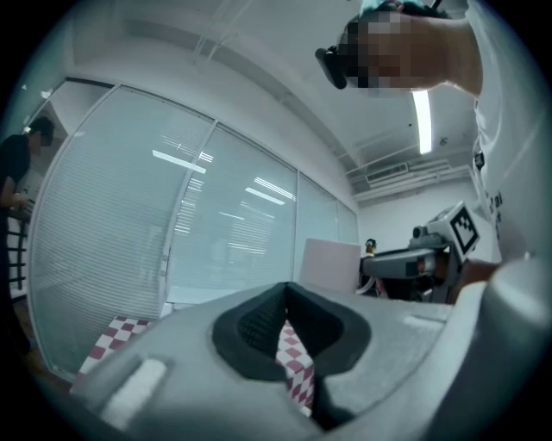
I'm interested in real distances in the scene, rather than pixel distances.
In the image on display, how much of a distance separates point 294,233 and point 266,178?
71.3cm

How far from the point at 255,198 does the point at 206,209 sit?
0.482 metres

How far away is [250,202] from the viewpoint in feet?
3.967

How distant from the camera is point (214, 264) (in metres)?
0.895

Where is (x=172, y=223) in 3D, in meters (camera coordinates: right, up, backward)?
(-0.718, -0.024, -0.747)

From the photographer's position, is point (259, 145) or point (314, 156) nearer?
point (259, 145)

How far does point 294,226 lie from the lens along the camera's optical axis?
1543 millimetres

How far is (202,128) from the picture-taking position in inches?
38.18

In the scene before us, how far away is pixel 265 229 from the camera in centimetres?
126.5

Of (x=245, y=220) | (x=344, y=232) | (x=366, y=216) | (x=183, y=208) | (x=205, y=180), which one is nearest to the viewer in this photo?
(x=183, y=208)

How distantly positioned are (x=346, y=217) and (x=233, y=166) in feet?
8.109

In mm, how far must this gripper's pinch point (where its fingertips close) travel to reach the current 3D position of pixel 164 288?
981

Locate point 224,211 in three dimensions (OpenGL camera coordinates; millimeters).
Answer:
(-443, 71, -1031)

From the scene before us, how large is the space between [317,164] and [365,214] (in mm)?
2191

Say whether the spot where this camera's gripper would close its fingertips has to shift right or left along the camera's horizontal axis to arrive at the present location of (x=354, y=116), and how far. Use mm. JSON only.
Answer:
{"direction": "right", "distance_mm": 1345}

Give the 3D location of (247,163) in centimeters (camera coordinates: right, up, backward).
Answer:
(-31.1, 58.8, -126.1)

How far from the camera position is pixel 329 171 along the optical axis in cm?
246.3

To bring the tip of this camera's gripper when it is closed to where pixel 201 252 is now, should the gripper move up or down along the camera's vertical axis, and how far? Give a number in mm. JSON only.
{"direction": "down", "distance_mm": 186}

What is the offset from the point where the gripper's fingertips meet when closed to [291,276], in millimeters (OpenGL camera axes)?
(136, -582, -1266)

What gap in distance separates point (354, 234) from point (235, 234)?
2816 millimetres

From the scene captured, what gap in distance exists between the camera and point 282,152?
1.621 metres

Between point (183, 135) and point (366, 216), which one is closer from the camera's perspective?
point (183, 135)

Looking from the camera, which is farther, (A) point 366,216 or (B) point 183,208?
(A) point 366,216

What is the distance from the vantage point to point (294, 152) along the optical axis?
1.790m

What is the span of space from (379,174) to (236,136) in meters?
3.413

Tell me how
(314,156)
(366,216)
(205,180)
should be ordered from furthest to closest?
1. (366,216)
2. (314,156)
3. (205,180)

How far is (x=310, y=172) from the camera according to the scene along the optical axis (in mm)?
1986
